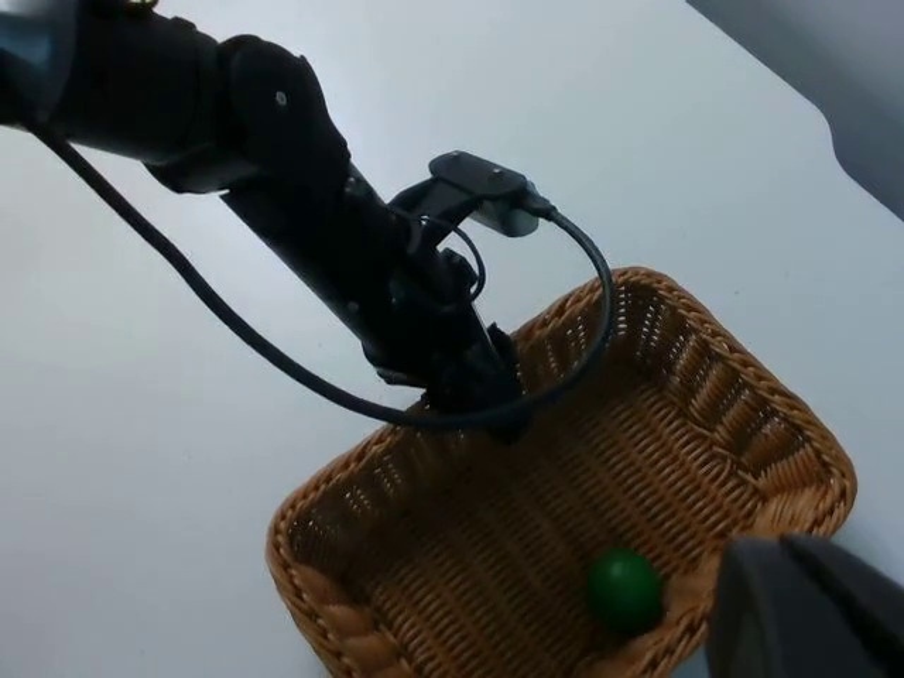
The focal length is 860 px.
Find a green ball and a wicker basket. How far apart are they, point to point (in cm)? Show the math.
Green ball: pixel (623, 579), depth ≈ 46.2 cm
Wicker basket: pixel (431, 557), depth ≈ 51.7 cm
Offset in the image plane ≈ 10.4 cm
Depth offset = 51.7 − 46.2 = 5.5 cm
Straight-line distance = √(offset in the image plane² + depth offset²) = √(10.4² + 5.5²) = 11.8 cm
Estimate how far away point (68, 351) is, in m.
0.595
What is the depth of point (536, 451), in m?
0.543
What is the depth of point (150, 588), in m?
0.526
